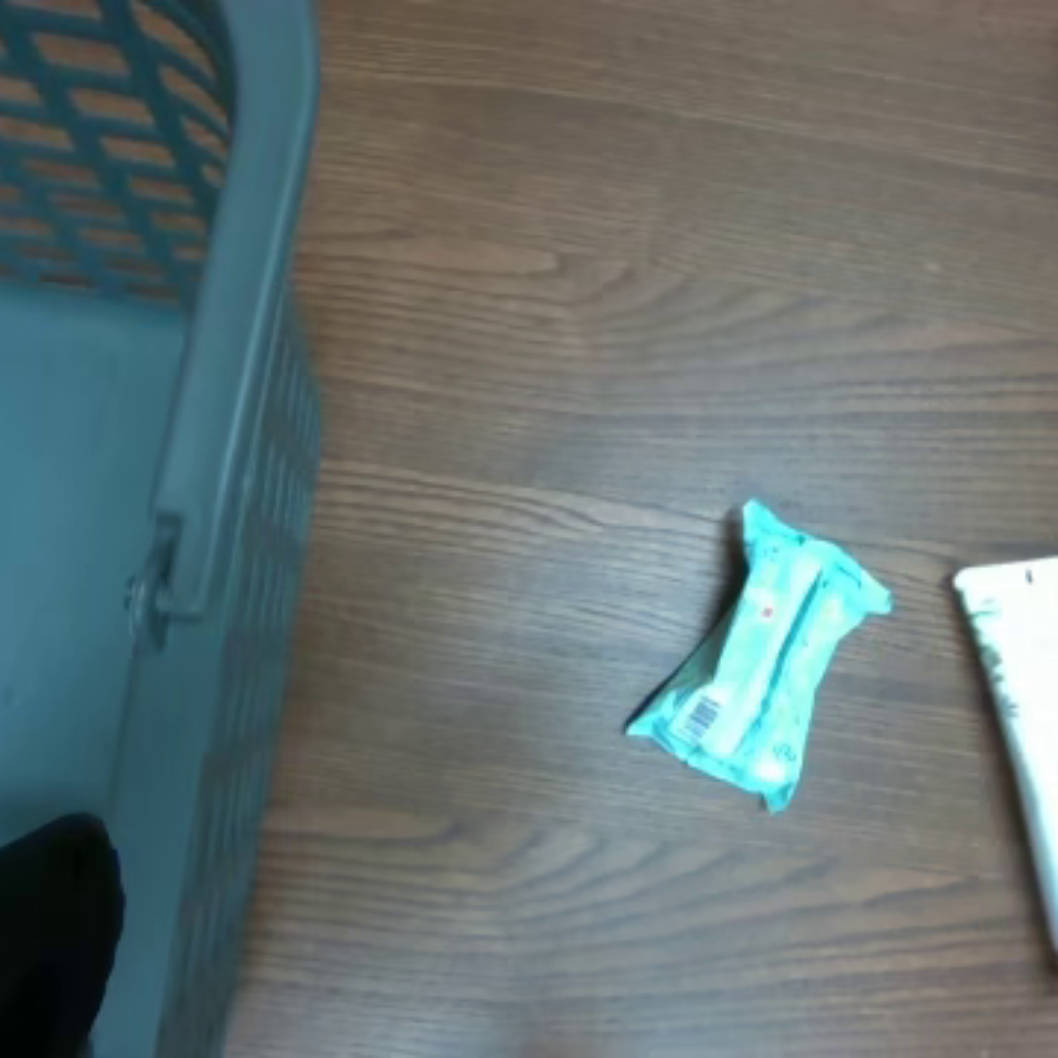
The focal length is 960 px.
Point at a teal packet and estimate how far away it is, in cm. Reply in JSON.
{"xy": [730, 709], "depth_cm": 44.2}
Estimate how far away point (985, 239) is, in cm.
51.7
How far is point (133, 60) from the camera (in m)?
0.262
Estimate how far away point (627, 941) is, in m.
0.451
